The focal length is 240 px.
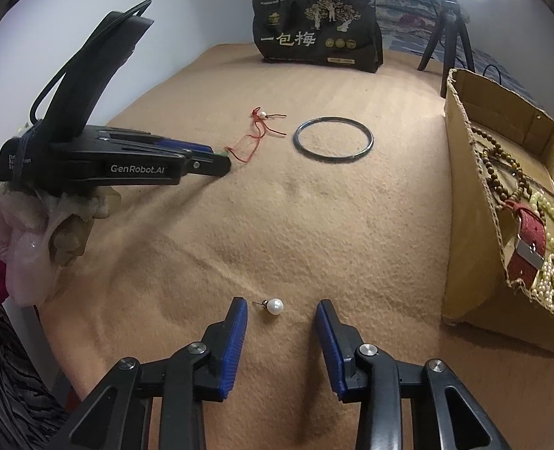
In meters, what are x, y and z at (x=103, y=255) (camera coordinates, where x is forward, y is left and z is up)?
(0.177, 0.162, -0.025)

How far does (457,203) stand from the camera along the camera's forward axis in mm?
126

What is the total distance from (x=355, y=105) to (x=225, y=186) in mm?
176

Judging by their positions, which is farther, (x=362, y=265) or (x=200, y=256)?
(x=200, y=256)

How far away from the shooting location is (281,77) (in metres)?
0.319

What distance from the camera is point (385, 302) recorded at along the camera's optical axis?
0.116 meters

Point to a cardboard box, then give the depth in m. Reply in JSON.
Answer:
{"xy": [466, 212], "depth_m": 0.101}

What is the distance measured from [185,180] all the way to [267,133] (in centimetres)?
9.1

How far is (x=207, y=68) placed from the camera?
44.8cm

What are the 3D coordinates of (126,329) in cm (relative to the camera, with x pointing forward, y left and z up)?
(13.2, 10.7, -7.2)

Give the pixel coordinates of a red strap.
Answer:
(526,239)

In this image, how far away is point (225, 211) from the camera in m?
0.174

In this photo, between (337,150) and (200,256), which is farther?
(337,150)

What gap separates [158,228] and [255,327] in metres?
0.117

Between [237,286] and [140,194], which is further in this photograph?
[140,194]

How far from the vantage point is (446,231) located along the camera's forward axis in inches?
5.15

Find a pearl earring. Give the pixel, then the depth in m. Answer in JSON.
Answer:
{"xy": [275, 306], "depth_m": 0.121}

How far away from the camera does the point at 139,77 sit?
0.419m

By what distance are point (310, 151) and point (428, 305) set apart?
0.147m

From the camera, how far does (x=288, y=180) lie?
18.0cm
